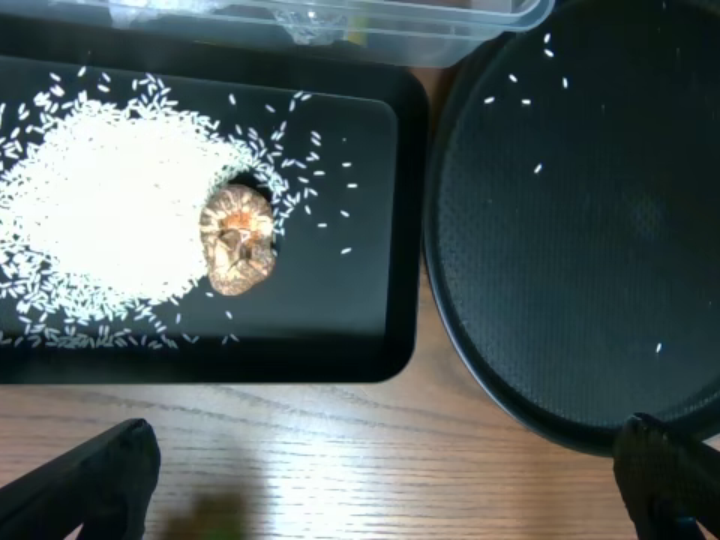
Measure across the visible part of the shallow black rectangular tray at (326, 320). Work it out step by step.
Physical span ≈ 19.4 cm
Edges: (165, 39), (165, 381)
Span in pixels = 381 - 39 = 342 px
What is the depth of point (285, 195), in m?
0.308
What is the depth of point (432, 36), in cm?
22.8
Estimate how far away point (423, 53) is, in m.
0.253
